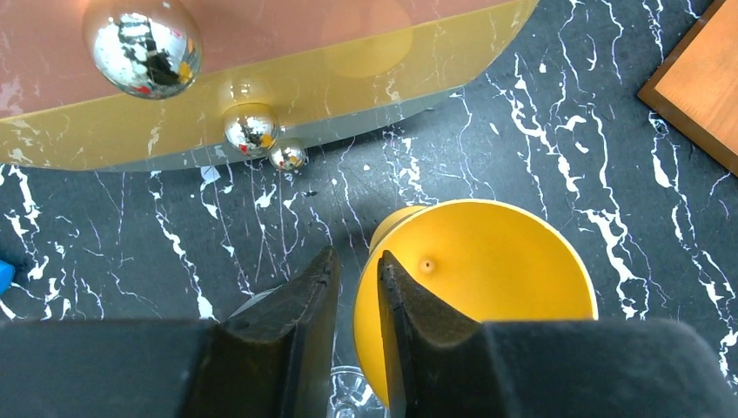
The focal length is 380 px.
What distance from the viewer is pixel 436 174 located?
0.29m

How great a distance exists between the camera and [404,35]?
11.7 cm

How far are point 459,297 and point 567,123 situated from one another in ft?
0.57

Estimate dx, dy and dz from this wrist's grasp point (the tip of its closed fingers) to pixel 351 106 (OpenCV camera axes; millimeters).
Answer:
(-3, -68, 31)

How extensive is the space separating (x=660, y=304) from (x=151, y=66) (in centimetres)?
36.2

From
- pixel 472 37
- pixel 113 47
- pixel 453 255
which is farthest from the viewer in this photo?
pixel 453 255

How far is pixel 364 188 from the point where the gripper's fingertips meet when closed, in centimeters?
14.5

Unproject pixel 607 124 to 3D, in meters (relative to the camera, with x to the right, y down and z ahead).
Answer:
(0.189, -0.067, 0.286)

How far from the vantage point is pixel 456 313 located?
0.08m

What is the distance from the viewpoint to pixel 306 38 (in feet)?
0.35

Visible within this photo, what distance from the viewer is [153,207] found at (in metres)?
0.29

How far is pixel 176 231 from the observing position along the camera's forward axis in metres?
0.29

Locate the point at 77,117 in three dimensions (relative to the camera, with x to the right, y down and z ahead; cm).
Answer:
(-9.4, -3.2, 12.3)

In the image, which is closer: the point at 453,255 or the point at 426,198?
the point at 453,255

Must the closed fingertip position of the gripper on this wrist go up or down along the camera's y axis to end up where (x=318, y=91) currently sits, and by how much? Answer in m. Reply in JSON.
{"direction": "up", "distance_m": 0.066}

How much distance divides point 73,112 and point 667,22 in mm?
383

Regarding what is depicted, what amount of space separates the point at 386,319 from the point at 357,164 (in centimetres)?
19.2

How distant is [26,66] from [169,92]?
0.04m

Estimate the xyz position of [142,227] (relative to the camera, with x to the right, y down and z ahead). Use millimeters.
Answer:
(-172, 12, 292)

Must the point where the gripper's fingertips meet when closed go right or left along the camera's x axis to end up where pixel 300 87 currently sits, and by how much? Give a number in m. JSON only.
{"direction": "left", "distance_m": 0.020}

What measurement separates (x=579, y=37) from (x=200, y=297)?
1.166 feet

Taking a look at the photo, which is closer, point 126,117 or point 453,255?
point 126,117

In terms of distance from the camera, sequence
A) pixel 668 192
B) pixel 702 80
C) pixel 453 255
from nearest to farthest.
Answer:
pixel 453 255, pixel 702 80, pixel 668 192

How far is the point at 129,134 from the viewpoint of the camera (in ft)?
0.49

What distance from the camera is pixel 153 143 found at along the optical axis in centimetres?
16.9

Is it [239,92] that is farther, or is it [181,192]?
[181,192]

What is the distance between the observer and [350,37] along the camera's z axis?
0.363 feet
